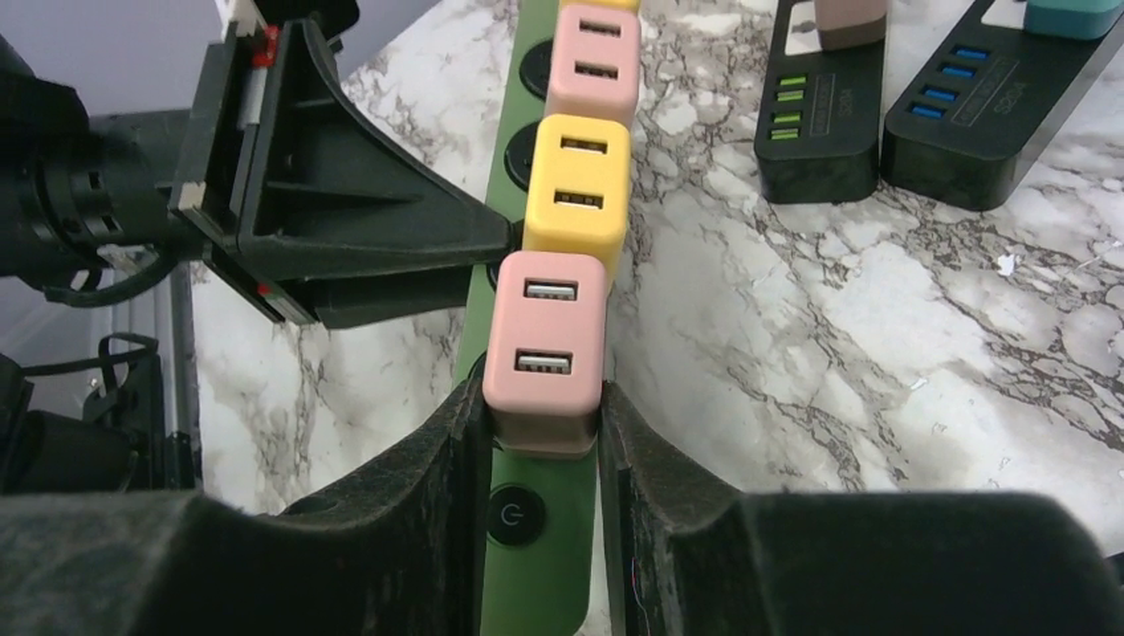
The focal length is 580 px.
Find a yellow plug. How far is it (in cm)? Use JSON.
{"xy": [575, 224], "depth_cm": 13.9}
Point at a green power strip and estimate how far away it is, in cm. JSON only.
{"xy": [536, 573], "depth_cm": 14.4}
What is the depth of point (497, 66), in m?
0.415
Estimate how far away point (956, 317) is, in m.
0.214
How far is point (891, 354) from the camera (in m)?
0.218
